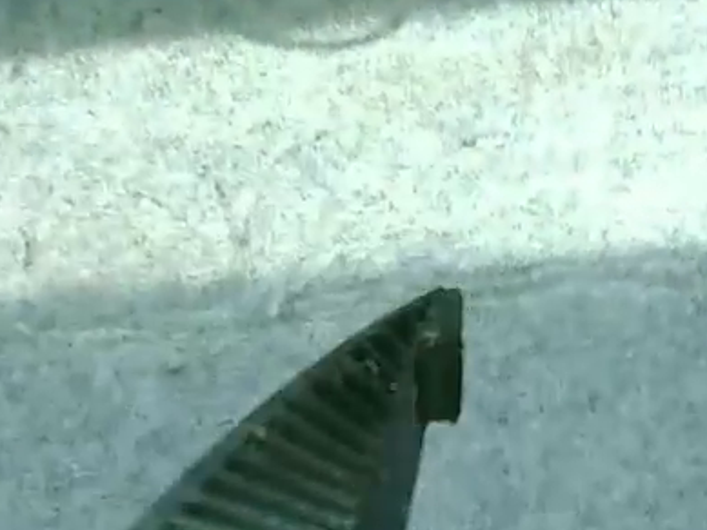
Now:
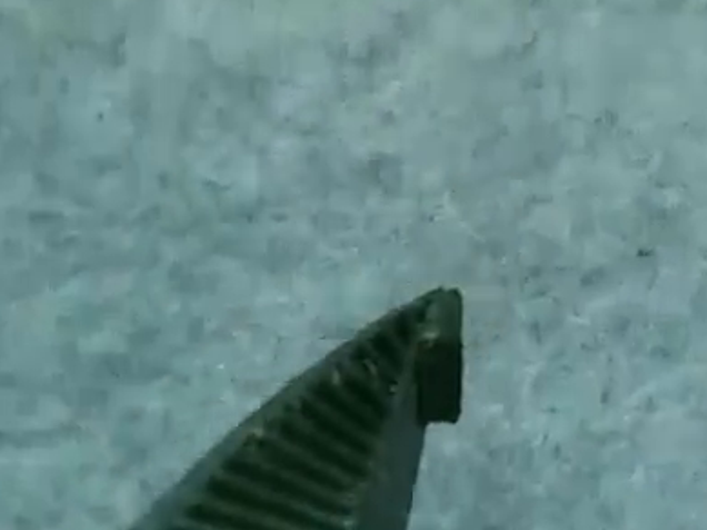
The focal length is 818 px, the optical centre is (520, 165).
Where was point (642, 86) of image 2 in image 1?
[615, 459]
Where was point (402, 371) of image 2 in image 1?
on the gripper
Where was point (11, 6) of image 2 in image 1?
hidden
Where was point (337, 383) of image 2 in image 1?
on the gripper
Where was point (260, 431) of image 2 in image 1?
on the gripper
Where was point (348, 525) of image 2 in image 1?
on the gripper
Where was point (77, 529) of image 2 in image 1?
out of view
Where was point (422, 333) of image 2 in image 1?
on the gripper
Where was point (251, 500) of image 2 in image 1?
on the gripper
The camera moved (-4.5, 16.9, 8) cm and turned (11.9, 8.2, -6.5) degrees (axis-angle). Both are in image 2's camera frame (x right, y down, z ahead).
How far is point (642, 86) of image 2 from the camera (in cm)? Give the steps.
In image 1: (615, 459)
Lens distortion: small
Without the rotation = (615, 459) rotated by (-11.9, -8.2, 6.5) degrees = (453, 671)
Disparity in y = 671 - 86 = 585 px
Pixels from centre = 671 - 165 = 506 px
Depth = (focal length * move down - pixels from centre * move ahead) / disparity = (818 * 16.9 - 506 * 8) / 585 = (13824.2 - 4048) / 585 = 9776.2 / 585 = 16.7 cm
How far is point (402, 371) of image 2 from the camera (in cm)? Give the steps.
In image 1: it moves with the camera, so can't triangulate
Depth by eye ~ 10.6 cm
